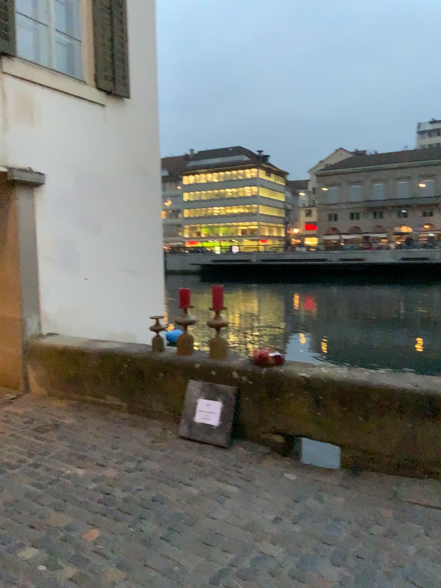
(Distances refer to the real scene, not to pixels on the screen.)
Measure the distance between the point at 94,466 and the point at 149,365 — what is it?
1132 millimetres

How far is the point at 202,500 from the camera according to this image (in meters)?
2.83

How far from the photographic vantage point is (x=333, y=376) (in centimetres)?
349

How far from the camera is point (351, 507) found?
2.78m

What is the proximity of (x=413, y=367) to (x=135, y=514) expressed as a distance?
2144 millimetres

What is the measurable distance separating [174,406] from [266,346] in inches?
37.0

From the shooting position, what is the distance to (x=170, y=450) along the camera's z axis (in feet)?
11.8

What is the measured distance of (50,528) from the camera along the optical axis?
2.51 meters

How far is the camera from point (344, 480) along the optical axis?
10.3 ft

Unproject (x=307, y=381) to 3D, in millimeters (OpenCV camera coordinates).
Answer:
(637, 677, 3512)

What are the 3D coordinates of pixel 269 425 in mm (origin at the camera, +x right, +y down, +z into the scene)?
(372, 1040, 3680)

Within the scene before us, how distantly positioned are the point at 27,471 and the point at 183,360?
1.46m

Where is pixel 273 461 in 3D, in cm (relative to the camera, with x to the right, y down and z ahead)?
(38, 123, 344)

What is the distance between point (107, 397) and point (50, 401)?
0.62 metres

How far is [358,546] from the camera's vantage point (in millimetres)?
2357

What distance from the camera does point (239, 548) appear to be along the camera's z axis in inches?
92.4

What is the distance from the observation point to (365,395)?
3.29 metres
